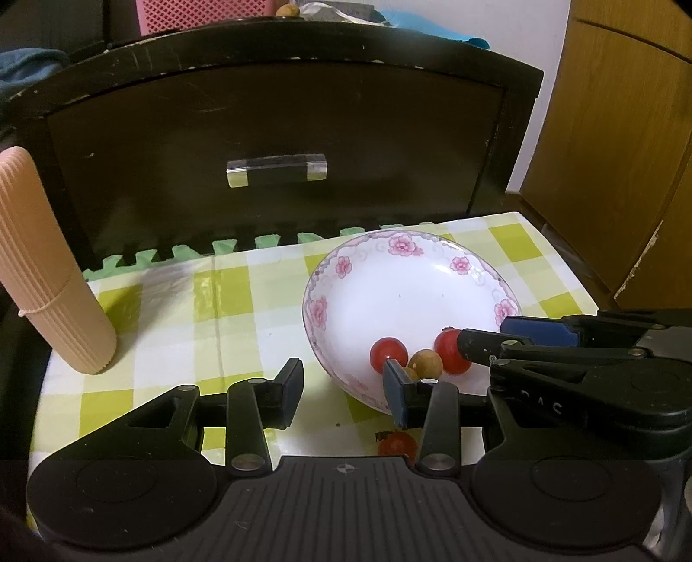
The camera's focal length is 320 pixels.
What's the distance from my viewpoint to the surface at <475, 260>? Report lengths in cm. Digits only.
28.8
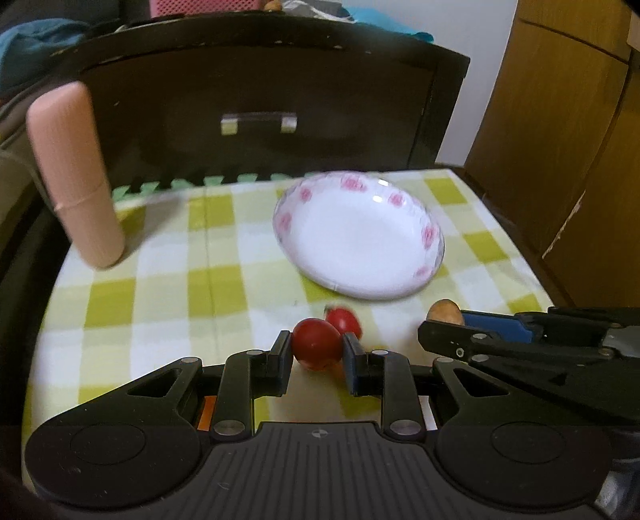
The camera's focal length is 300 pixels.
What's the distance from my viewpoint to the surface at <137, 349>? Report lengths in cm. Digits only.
21.7
